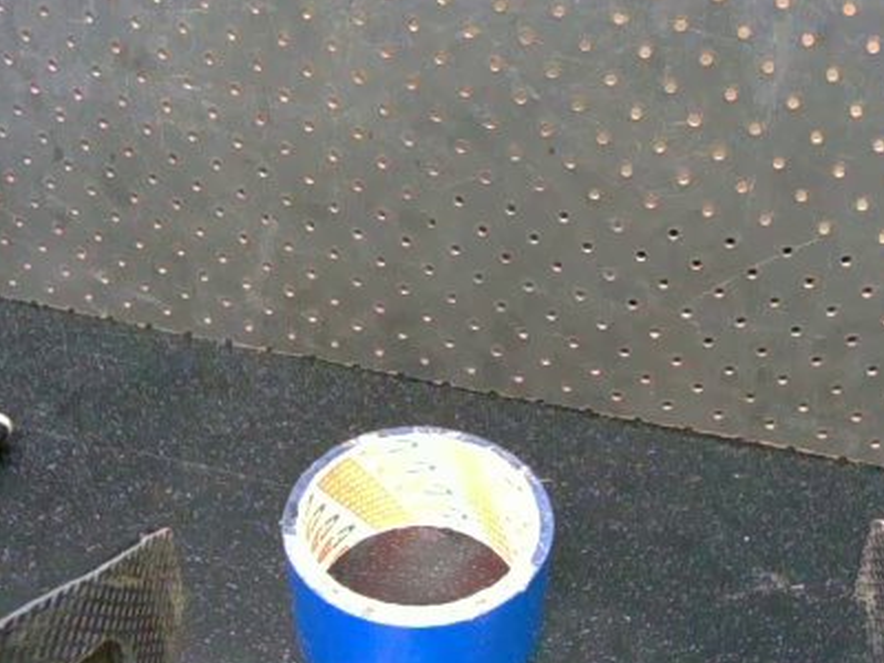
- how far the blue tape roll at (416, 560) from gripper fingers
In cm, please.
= 20.5
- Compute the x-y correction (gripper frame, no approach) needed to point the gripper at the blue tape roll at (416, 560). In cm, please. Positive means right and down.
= (-4.5, 14.9)
